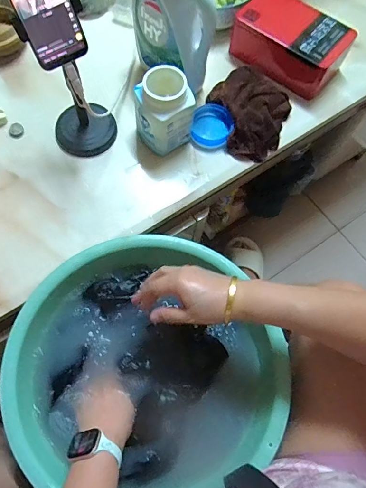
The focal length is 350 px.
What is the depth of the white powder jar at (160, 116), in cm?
59.5
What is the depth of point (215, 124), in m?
0.631
